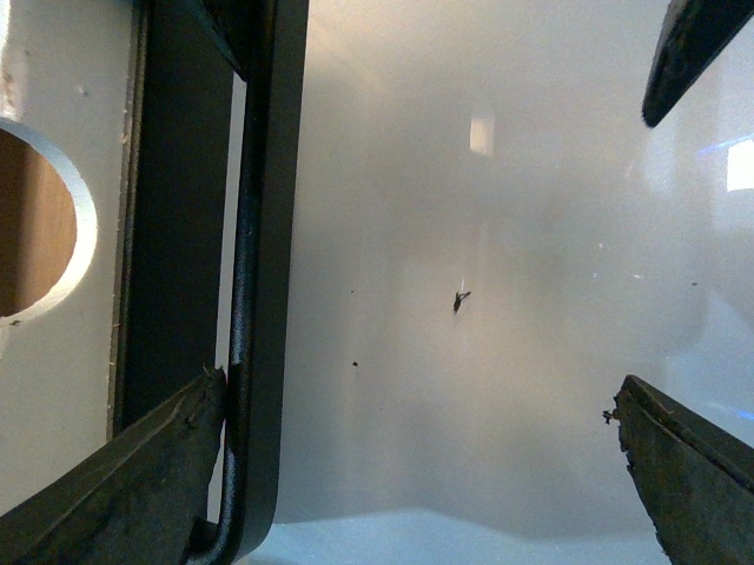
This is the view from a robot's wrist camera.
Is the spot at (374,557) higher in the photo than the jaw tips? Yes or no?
no
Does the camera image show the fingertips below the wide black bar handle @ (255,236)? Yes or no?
yes
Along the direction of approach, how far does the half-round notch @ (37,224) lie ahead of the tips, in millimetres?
113 millimetres
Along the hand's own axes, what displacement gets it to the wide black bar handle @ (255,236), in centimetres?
3.3 centimetres left; 3.2 centimetres up; 0.9 centimetres forward
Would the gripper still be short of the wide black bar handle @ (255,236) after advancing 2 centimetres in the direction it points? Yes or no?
no
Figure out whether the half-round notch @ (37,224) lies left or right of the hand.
left
